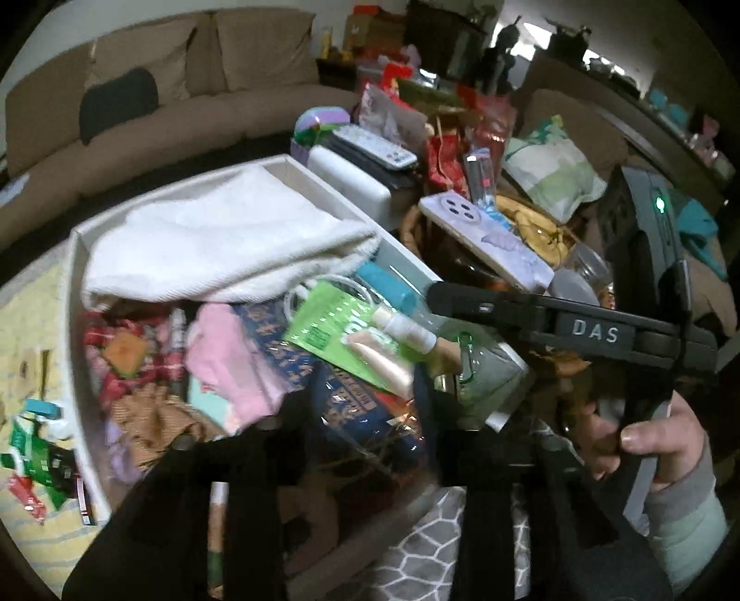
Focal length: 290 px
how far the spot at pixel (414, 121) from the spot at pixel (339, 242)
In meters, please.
0.240
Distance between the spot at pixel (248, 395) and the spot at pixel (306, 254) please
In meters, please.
0.135
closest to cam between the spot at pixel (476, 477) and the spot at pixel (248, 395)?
spot at pixel (476, 477)
